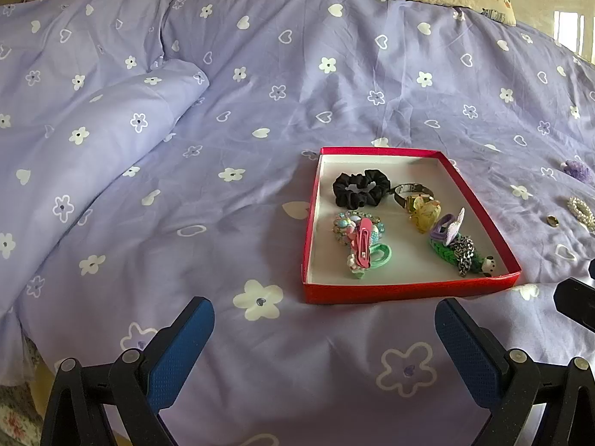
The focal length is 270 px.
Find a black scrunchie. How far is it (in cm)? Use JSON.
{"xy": [347, 198], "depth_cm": 33.5}
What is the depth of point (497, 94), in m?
0.534
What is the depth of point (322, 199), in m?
0.356
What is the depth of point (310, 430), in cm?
13.4
